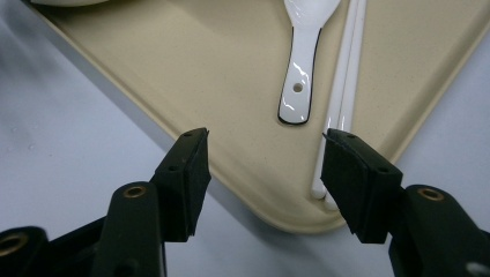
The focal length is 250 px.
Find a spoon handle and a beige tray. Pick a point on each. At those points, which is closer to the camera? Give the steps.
Spoon handle: at (292, 113), depth ≈ 18.5 cm
Beige tray: at (193, 54), depth ≈ 21.6 cm
Depths: 18.5 < 21.6
Answer: spoon handle
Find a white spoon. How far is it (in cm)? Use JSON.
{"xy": [310, 13], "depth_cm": 20.6}
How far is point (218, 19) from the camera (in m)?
0.222
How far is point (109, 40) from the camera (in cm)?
23.1
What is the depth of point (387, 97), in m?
0.191
